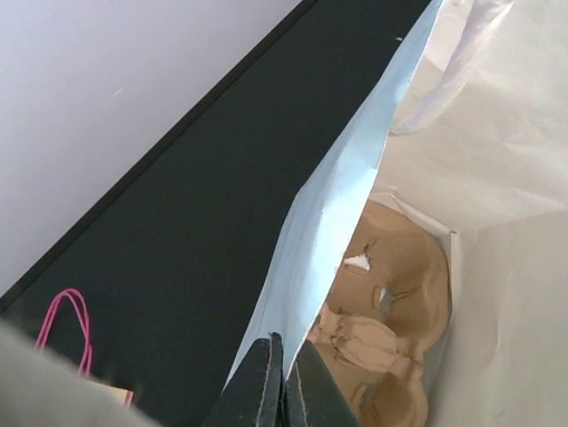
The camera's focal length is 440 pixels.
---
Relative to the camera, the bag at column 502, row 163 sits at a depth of 209 millimetres.
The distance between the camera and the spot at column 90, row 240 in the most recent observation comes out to 554 millimetres.
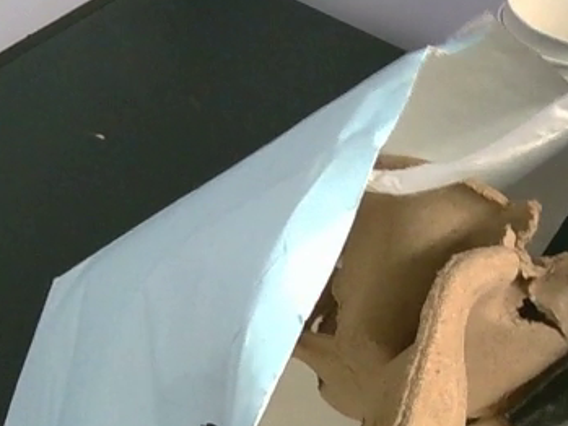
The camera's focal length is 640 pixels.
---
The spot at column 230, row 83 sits 643 millimetres from the camera.
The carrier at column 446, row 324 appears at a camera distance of 122 millimetres.
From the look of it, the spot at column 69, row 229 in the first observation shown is 578 millimetres from the camera.
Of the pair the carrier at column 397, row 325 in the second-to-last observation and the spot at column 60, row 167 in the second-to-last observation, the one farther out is the spot at column 60, row 167 in the second-to-last observation.
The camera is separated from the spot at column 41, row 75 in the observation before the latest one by 448 millimetres.
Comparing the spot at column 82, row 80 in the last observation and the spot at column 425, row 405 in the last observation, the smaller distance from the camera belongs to the spot at column 425, row 405 in the last observation.
